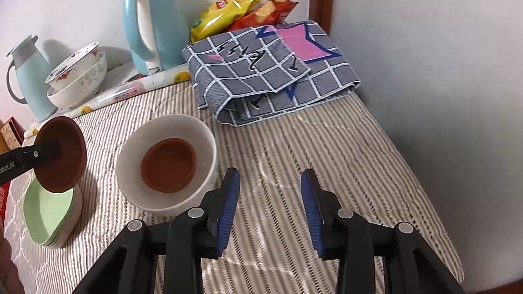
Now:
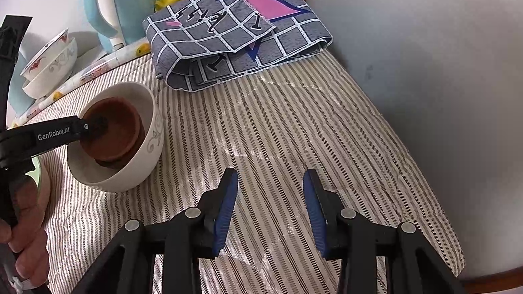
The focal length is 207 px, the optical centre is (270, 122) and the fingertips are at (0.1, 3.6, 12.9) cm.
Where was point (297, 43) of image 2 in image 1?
[329, 86]
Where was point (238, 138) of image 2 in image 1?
[282, 172]
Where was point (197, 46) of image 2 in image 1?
[243, 84]
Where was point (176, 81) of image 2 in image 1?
[223, 116]
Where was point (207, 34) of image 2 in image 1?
[249, 72]
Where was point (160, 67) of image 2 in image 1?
[209, 101]
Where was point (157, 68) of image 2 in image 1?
[202, 100]
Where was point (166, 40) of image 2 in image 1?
[213, 76]
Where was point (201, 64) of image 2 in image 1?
[244, 101]
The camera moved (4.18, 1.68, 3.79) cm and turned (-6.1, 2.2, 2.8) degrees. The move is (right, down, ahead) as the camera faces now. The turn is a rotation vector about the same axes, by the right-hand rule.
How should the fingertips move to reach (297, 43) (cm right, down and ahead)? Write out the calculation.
Same point in image 1: (329, 86)
Lens distortion: too large to triangulate
Depth ~ 28.1 cm
Right of the camera ~ 3.8 cm
Down from the camera ~ -11.3 cm
From the fingertips = (right, down, depth) - fingertips = (3.8, -11.3, 28.1) - (0.1, 3.6, 12.9) = (3.7, -14.9, 15.2) cm
Between the fingers? no
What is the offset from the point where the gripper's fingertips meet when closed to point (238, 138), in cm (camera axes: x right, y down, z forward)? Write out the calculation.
Same point in image 1: (282, 172)
Lens distortion: small
With the camera's turn undone = (282, 172) rotated by (6.1, -2.2, -2.8) degrees = (276, 149)
Parallax in x = 276 - 238 = 38 px
Pixels from centre = 276 - 270 = 6 px
Depth = (focal length * move right - pixels from centre * move ahead) / parallax = (207 * 4.18 - 6 * 3.79) / 38 = (865.26 - 22.74) / 38 = 842.52 / 38 = 22.2 cm
Right of the camera ~ -3.6 cm
Down from the camera ~ 1.8 cm
From the fingertips = (right, down, depth) - fingertips = (-3.6, 1.8, 22.2) - (0.1, 3.6, 12.9) = (-3.7, -1.8, 9.3) cm
Between the fingers? no
